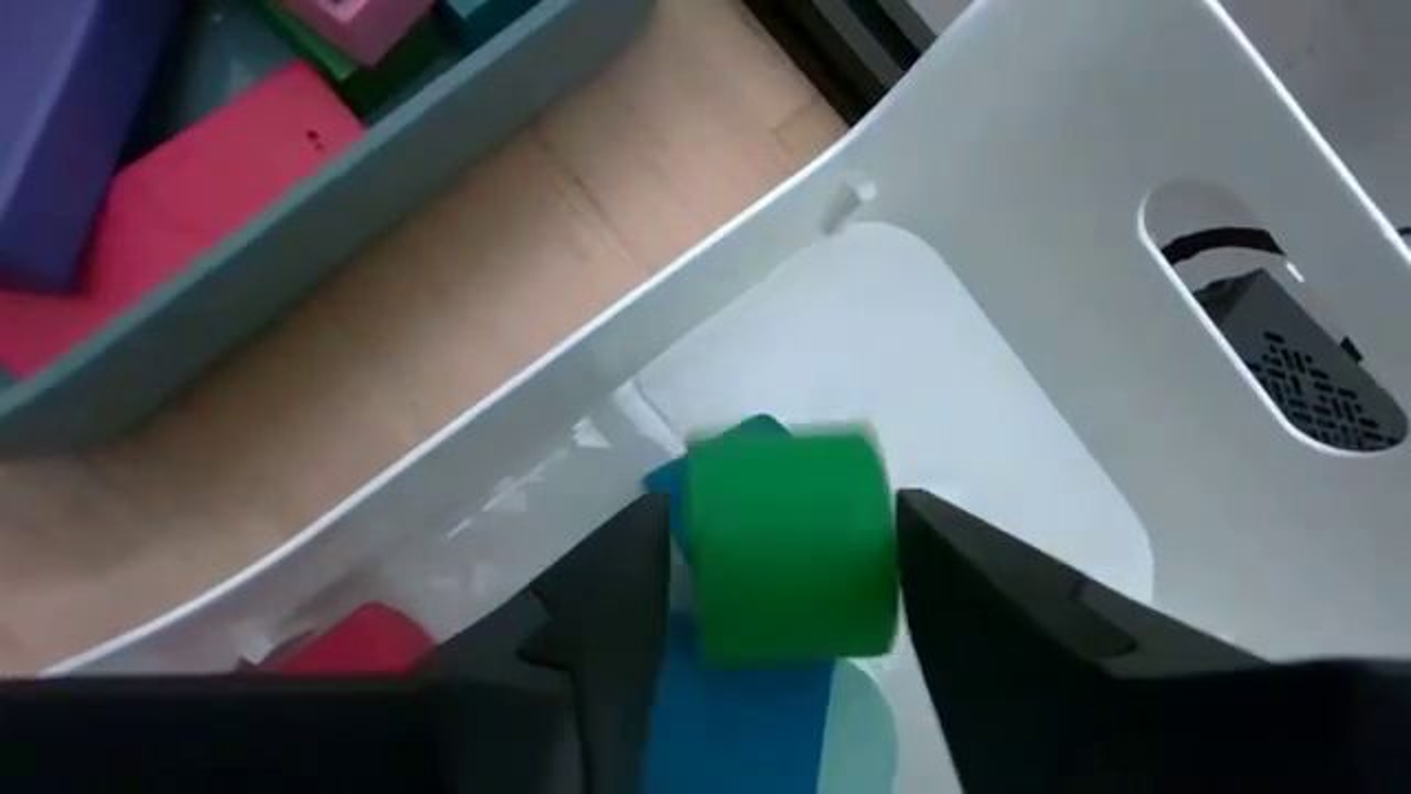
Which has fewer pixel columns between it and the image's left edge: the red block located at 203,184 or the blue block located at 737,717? the red block
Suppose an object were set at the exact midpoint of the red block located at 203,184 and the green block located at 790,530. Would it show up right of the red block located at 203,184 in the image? yes
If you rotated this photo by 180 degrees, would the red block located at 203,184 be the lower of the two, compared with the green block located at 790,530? yes
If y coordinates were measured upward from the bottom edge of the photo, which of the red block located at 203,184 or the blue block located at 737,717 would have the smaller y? the blue block
